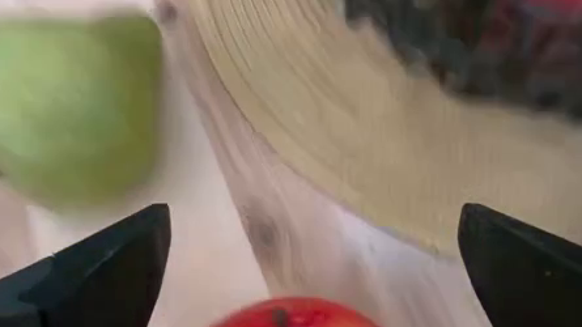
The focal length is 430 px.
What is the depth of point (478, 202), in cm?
18.2
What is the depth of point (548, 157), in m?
0.186
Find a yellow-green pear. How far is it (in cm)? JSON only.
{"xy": [43, 83], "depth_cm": 13.0}
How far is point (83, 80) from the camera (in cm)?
13.4
